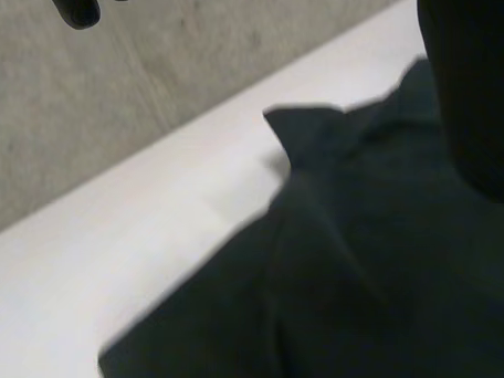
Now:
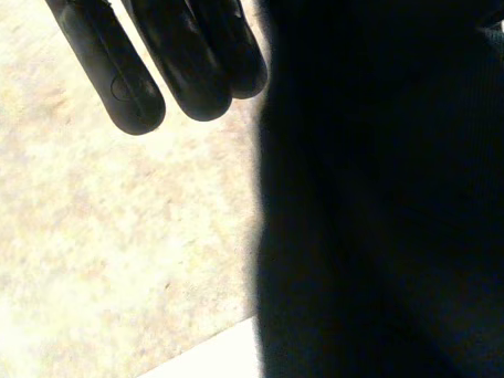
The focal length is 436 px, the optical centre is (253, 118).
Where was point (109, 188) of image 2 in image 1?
out of view
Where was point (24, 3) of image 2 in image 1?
out of view
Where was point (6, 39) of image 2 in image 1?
out of view
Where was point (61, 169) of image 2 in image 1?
out of view
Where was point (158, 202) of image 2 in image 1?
out of view
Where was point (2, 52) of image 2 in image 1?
out of view
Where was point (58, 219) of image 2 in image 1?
out of view
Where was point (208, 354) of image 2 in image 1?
[63, 204]
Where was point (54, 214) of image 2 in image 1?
out of view
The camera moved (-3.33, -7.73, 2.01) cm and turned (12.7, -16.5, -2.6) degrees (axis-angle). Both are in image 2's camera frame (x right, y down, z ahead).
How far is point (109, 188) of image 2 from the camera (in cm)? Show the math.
Match in image 1: out of view, so can't triangulate
Depth by eye ~ 62.0 cm
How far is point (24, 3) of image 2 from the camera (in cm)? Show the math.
Match in image 1: out of view, so can't triangulate
Depth by eye ~ 60.7 cm
